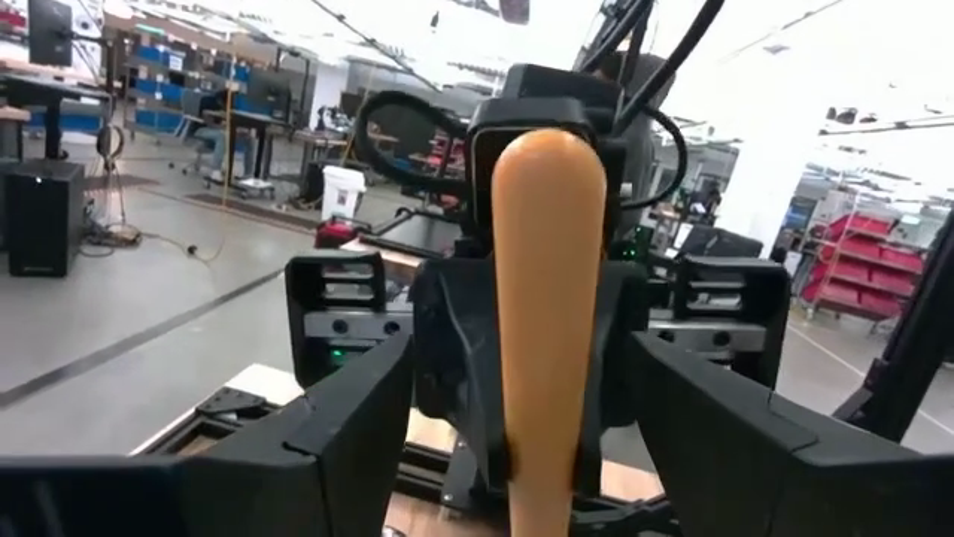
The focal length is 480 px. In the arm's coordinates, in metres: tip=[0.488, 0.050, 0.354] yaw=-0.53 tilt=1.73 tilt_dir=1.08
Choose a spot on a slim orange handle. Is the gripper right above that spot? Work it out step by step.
Slim orange handle: at (547, 193)
Where the gripper would land: (506, 426)
Error right in the image ≈ -0.007 m, after correcting for the viewing angle (in raw pixels, the point is right of the landing spot)
Error up in the image ≈ -0.024 m, after correcting for the viewing angle (in raw pixels, the point is above the landing spot)
Image right, in the arm's axes = (cos(yaw), sin(yaw)) = (cos(-0.53), sin(-0.53)) = (0.863, -0.506)
Image up, in the arm's axes = (-sin(yaw), cos(yaw)) = (0.506, 0.863)
Move = error right × image right + error up × image up = -0.007 × (0.863, -0.506) + (-0.024) × (0.506, 0.863) = (-0.018, -0.017) m
Target = tip + move = (0.488, 0.050) + (-0.018, -0.017) = (0.470, 0.033) m
Length of the move = √((-0.018)² + (-0.017)²) = 0.025 m
Lined up (within 0.02 m)? 0.025 ≥ 0.02, so no
